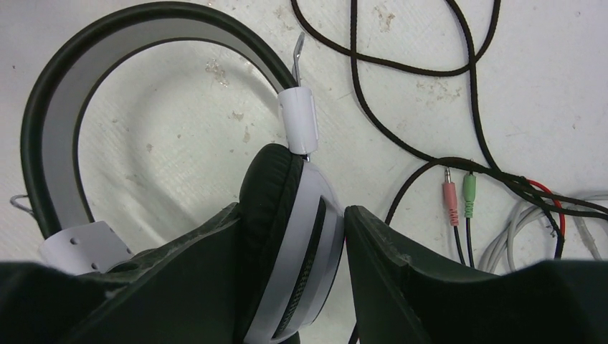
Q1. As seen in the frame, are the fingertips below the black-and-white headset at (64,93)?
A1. Yes

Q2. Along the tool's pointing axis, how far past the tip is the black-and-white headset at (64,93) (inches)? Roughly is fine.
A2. About 2 inches

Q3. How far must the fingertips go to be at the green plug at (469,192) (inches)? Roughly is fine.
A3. About 7 inches

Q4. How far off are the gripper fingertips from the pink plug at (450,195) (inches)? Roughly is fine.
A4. About 6 inches

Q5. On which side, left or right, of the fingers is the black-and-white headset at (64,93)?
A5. Left

